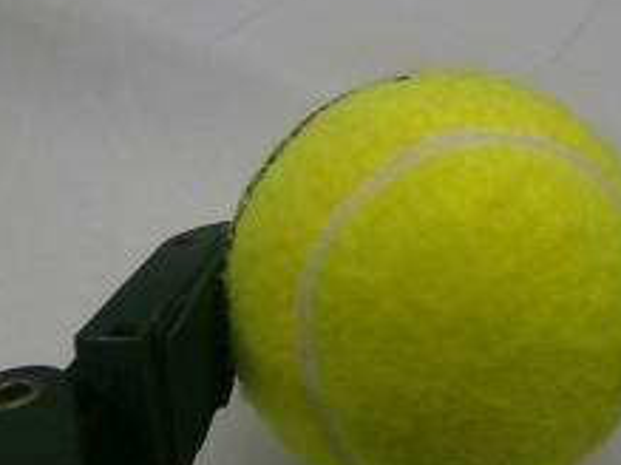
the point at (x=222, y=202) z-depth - 184 millimetres.
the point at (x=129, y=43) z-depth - 248 millimetres.
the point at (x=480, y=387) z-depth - 57 millimetres.
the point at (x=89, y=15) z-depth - 263 millimetres.
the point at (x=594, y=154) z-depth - 63 millimetres.
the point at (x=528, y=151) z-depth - 59 millimetres.
